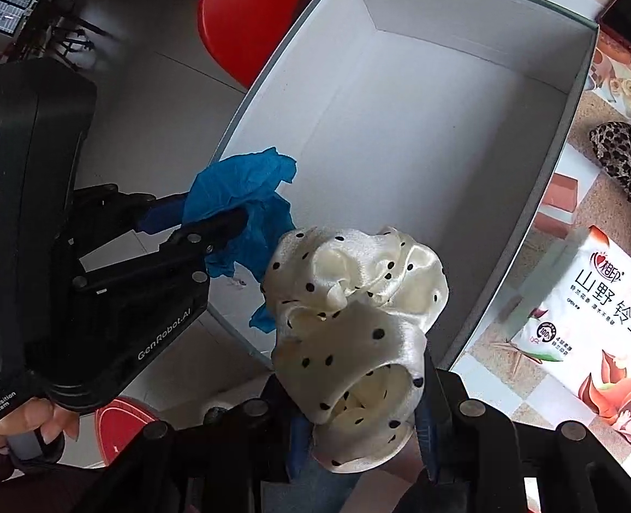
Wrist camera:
Input: From point 468,155, how far is point 393,337, in cm?
Output: Approximately 21.7 cm.
Input: What's the z-distance of point 393,337 from the camera, in cm?
Output: Approximately 7.9 cm.
Input: What distance separates point 611,228 from the camera, in cm?
Output: Approximately 18.8 cm.
Input: Is it point 108,141 or point 273,102 that's farther from the camera?
Output: Point 108,141.
Input: How far does point 539,84 lie from the point of view of this shot, in cm?
Output: Approximately 21.3 cm.
Input: Which is nearer to us in this shot, point 468,155 or point 284,358?
Output: Point 284,358.
